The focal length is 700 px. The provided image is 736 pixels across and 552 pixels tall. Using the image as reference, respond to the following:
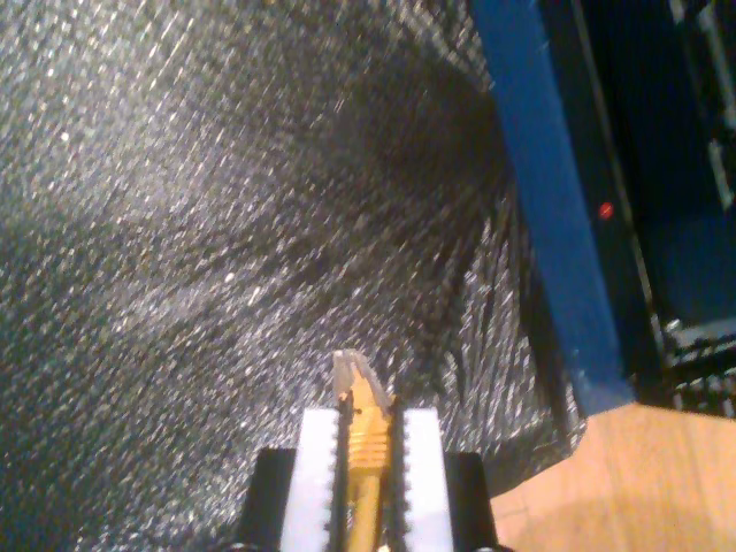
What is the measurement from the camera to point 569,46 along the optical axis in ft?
1.600

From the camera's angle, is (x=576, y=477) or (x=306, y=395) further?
(x=576, y=477)

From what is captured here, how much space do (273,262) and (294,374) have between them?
6.6 centimetres

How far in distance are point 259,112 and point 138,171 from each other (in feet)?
0.256

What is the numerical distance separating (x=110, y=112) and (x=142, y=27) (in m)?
0.053

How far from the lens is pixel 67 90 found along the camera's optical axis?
0.385 meters

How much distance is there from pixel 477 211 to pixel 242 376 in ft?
0.596

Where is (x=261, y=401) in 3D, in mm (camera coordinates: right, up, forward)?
(-65, -73, 399)

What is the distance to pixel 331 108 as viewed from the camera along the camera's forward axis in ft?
1.413

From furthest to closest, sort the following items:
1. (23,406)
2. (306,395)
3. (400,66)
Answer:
(400,66), (306,395), (23,406)

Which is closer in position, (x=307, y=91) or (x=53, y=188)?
(x=53, y=188)

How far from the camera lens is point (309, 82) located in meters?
0.428

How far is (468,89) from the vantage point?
1.513ft

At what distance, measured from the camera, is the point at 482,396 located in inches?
17.18

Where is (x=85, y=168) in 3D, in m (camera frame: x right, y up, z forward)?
(-0.158, 0.057, 0.385)

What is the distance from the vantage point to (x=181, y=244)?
396 mm

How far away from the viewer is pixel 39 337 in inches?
14.59

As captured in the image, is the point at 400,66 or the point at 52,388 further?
the point at 400,66

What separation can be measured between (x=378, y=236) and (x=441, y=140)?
0.252 feet

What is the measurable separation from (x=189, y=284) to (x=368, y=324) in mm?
107

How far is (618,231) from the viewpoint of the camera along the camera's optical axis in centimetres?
48.1

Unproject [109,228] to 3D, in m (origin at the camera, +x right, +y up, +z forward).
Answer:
(-0.146, 0.025, 0.386)

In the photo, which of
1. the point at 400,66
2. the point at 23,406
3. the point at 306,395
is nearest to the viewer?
the point at 23,406
